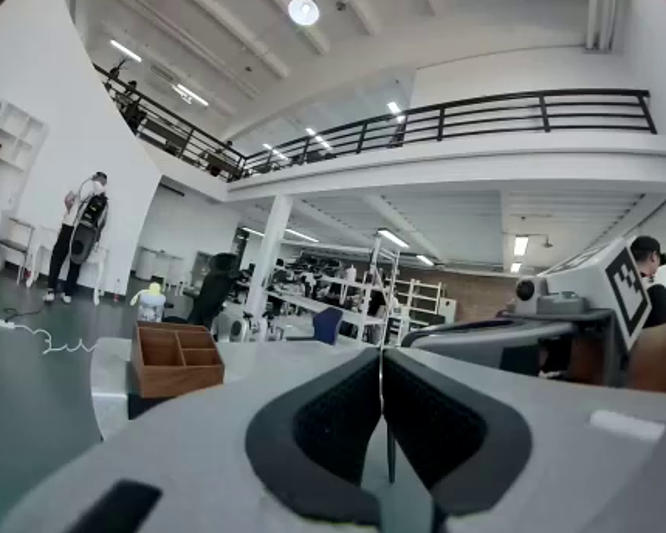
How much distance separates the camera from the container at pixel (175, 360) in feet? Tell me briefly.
Roughly 1.9 feet.
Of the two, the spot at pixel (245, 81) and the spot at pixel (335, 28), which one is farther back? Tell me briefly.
The spot at pixel (245, 81), it's more distant.
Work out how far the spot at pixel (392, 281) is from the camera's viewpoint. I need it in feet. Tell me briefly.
10.4 feet or so.
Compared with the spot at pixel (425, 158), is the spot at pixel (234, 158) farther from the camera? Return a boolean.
true
